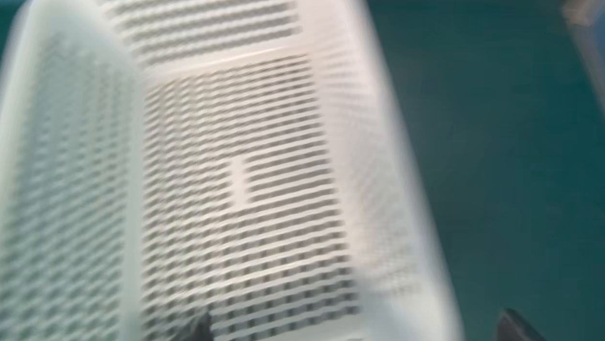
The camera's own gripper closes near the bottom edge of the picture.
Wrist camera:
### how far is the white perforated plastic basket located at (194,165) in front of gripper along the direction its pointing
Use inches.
8.6 inches

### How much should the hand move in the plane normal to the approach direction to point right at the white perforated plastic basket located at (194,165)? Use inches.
left 5.7 inches; down 2.8 inches

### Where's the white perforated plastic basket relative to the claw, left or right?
left

